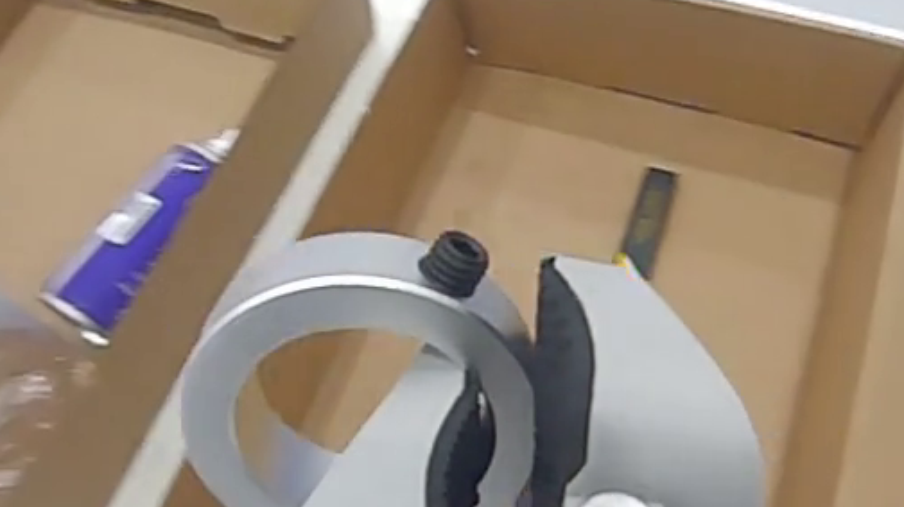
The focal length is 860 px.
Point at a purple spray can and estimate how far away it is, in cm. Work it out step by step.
Position in the image: (146, 235)
Endpoints: (73, 322), (183, 146)
Size in pixels = sqrt((183 - 73)^2 + (322 - 146)^2) = 208 px
Real size: about 9.0 cm
Distance from the camera = focal length * real size / size in pixels = 860 * 9.0 / 208 = 37.2 cm
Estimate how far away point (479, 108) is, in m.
0.43
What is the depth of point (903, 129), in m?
0.34
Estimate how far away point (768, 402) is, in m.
0.36
